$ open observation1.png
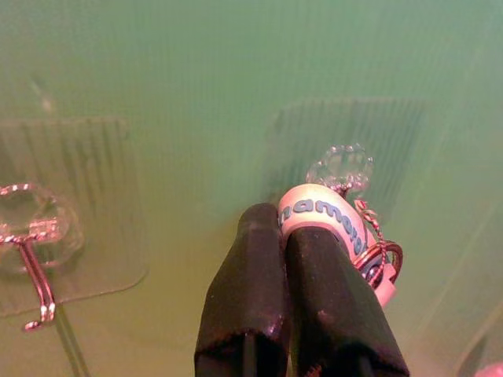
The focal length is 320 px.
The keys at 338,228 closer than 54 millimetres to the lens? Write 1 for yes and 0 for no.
0
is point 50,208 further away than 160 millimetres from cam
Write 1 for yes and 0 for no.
0
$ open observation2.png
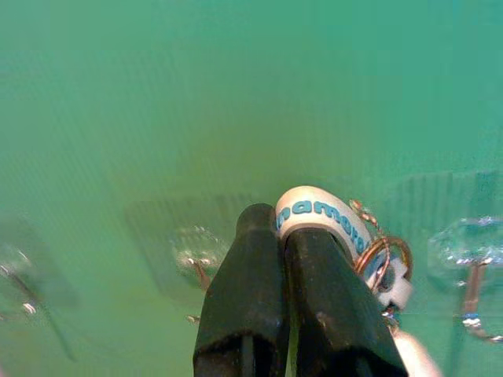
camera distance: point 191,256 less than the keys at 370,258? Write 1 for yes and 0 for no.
0
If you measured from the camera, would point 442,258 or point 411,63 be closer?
point 411,63
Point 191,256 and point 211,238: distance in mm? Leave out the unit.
15
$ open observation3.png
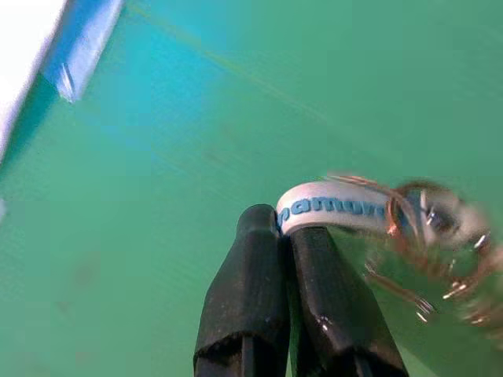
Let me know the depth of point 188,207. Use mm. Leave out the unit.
129
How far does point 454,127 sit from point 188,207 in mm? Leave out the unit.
105
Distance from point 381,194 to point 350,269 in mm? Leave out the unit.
40
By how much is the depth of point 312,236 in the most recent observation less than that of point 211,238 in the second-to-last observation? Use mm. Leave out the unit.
53
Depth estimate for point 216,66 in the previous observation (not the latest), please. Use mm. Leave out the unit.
93
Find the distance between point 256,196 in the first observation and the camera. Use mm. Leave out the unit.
99
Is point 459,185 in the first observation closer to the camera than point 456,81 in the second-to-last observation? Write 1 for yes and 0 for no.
0
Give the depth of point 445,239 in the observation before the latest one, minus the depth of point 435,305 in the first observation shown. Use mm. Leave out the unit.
-85
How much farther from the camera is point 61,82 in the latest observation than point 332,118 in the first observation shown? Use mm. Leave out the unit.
31
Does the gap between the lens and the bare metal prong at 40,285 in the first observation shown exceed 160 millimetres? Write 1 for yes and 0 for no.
0
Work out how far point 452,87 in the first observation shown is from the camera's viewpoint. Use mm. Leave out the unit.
104
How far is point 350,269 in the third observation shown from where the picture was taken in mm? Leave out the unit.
68
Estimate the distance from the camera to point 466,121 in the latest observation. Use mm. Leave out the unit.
115
